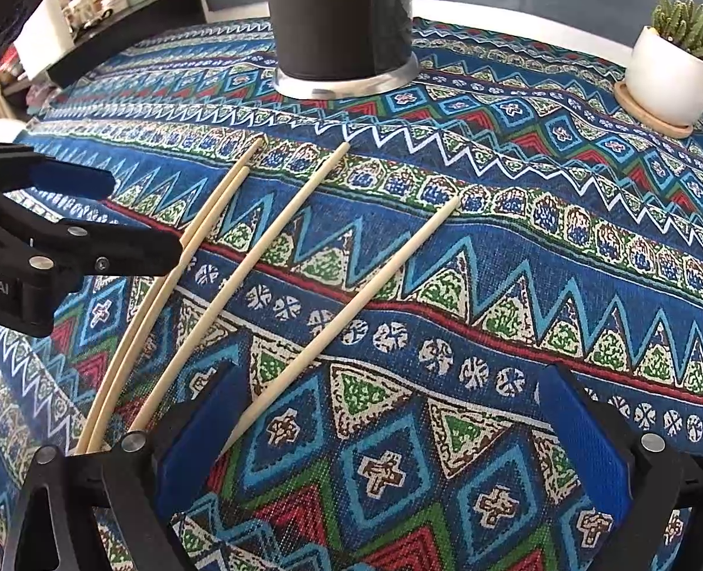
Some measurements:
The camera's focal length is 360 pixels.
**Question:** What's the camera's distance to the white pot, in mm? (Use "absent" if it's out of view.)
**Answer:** 152

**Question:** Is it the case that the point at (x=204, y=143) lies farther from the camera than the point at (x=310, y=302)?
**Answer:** Yes.

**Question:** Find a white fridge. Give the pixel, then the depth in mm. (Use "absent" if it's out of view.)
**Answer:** absent

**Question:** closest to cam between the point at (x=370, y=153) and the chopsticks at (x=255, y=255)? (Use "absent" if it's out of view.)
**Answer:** chopsticks at (x=255, y=255)

